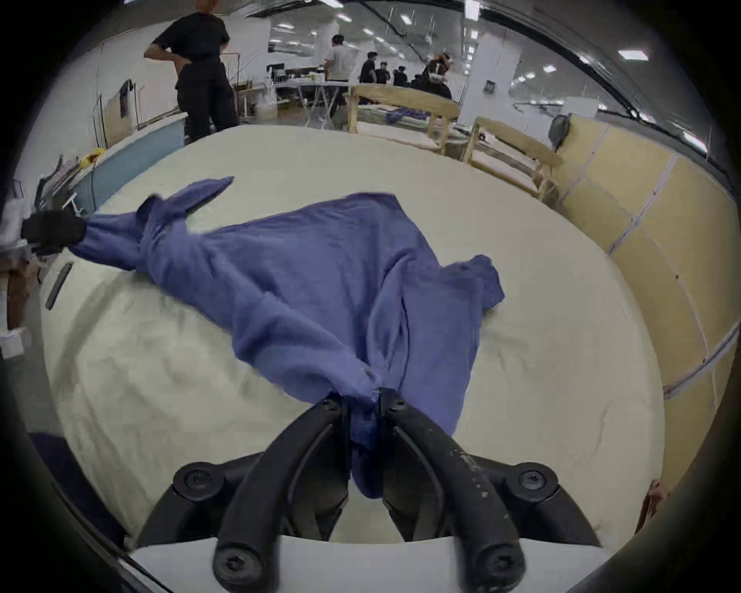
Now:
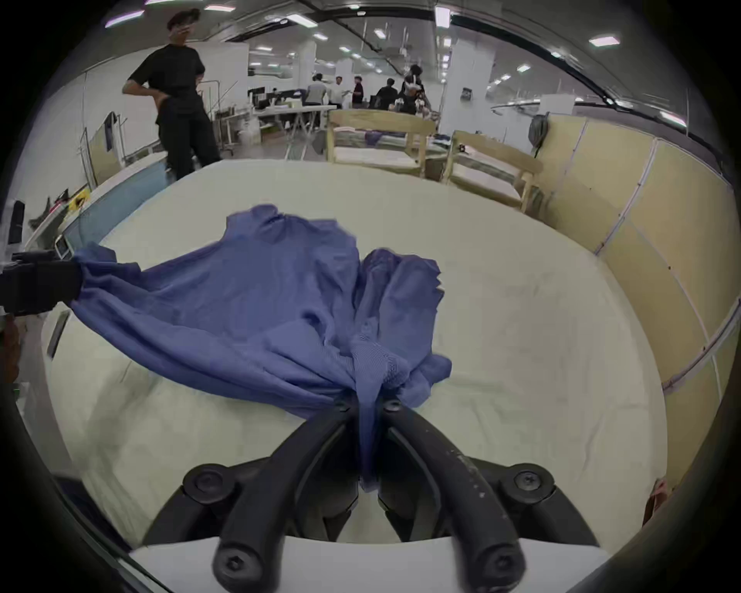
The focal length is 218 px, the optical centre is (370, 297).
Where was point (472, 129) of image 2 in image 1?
[495, 118]
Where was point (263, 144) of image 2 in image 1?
[279, 119]
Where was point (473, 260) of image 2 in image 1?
[495, 230]
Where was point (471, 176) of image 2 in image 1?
[490, 163]
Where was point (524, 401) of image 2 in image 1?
[544, 365]
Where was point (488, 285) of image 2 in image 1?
[509, 255]
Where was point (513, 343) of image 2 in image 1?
[533, 309]
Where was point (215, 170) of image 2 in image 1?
[235, 134]
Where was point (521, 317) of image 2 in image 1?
[539, 288]
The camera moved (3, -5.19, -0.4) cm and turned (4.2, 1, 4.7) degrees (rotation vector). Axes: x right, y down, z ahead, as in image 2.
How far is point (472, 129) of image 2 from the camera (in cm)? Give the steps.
In image 1: (495, 118)
Lens distortion: too large to triangulate
Depth: about 433.5 cm
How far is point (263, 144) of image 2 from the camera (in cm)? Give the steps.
In image 1: (279, 119)
Lens distortion: too large to triangulate
Depth: about 337.8 cm
